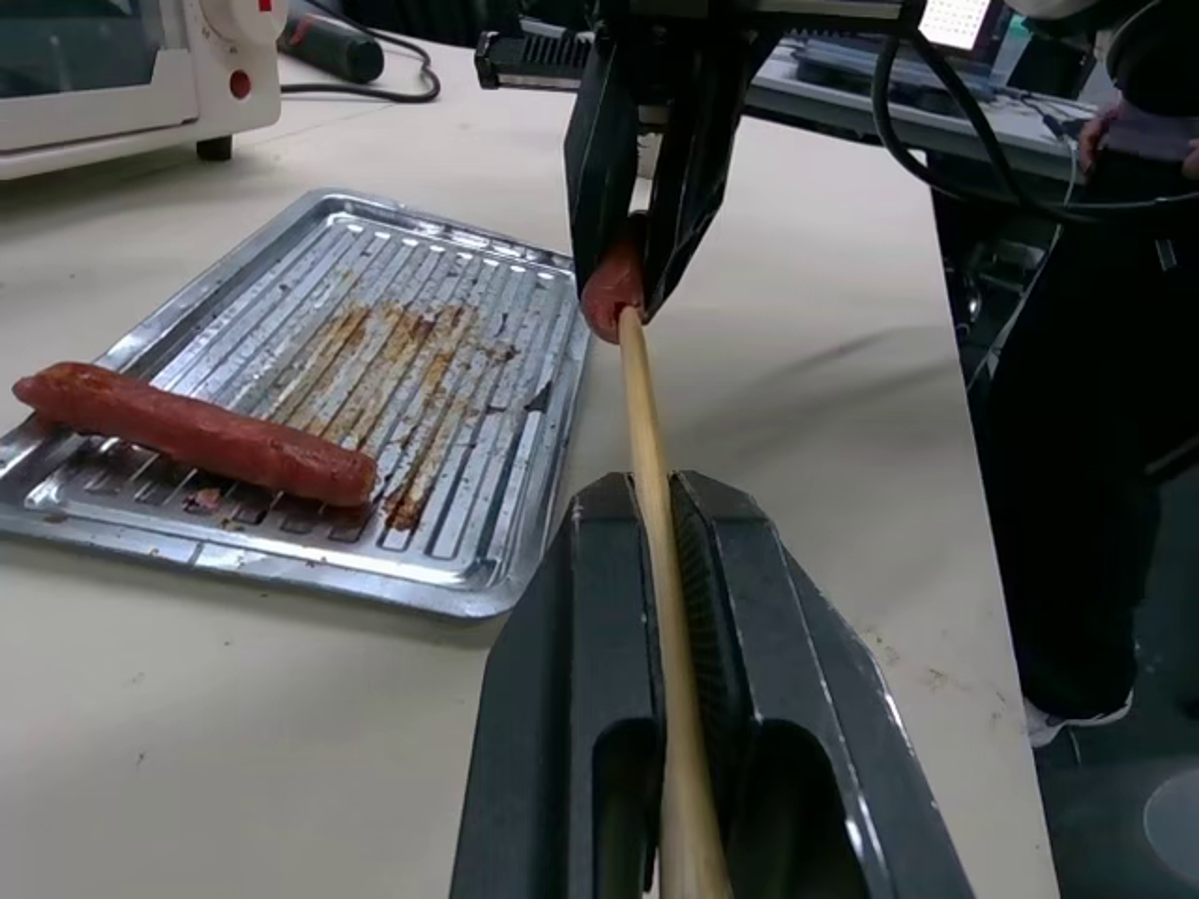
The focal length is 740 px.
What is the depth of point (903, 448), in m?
0.28
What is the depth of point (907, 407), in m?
0.31
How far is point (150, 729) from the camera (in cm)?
14.5
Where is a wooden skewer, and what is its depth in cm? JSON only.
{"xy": [694, 871], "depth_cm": 6.2}
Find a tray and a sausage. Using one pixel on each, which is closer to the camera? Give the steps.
Tray: at (398, 332), depth ≈ 27.5 cm
Sausage: at (85, 397), depth ≈ 19.1 cm
Compare the depths: 19.1 < 27.5
Closer: sausage
